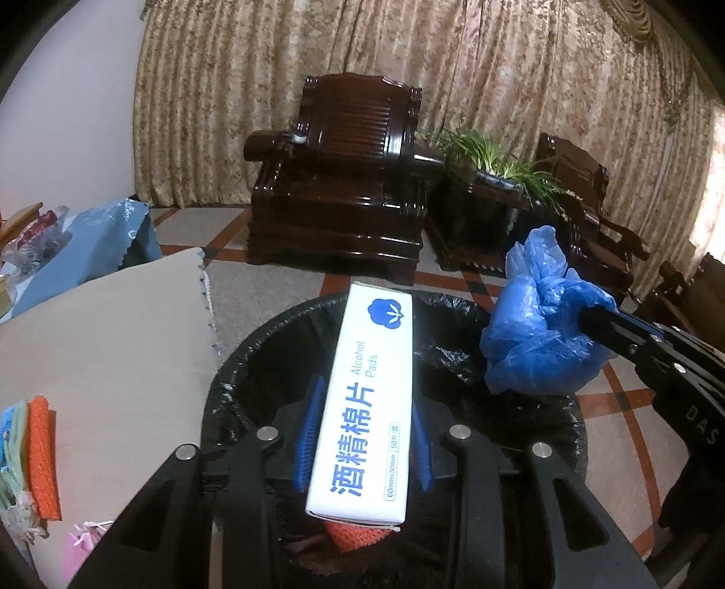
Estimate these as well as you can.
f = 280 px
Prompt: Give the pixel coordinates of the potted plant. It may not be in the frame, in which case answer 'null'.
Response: (499, 159)

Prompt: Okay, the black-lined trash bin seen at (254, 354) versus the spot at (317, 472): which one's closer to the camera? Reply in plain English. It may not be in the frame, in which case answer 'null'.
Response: The nearer to the camera, of the black-lined trash bin seen at (254, 354) and the spot at (317, 472), is the spot at (317, 472).

